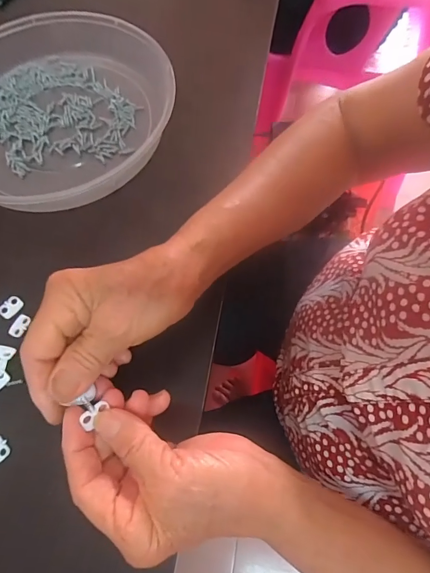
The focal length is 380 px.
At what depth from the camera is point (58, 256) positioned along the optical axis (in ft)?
1.101

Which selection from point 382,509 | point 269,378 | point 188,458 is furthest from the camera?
point 269,378

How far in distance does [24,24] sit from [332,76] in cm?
72.4

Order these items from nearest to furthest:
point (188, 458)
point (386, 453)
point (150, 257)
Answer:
point (188, 458) < point (150, 257) < point (386, 453)

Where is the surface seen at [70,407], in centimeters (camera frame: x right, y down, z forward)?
(-8.5, 7.1, 21.9)

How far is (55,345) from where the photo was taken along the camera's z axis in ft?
0.706

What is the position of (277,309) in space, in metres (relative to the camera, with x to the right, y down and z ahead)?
(0.103, 0.040, 0.629)

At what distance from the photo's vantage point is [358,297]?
28.5cm

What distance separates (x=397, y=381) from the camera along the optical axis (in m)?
0.239

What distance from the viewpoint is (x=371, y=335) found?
267 millimetres

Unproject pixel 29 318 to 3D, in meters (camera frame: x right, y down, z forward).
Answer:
(-0.152, 0.027, 0.309)

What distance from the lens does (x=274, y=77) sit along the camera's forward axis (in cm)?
95.9

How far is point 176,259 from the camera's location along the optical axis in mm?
227

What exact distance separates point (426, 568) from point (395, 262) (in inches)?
7.61

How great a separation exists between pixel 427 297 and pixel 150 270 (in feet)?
0.527

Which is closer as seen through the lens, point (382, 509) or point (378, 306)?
point (378, 306)

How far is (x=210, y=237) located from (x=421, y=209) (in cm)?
13.5

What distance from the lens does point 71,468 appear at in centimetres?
20.2

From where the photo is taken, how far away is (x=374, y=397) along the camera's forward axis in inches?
10.13

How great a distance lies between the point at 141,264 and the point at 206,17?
22.00 inches

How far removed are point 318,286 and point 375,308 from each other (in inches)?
4.69

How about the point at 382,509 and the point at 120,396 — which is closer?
the point at 120,396
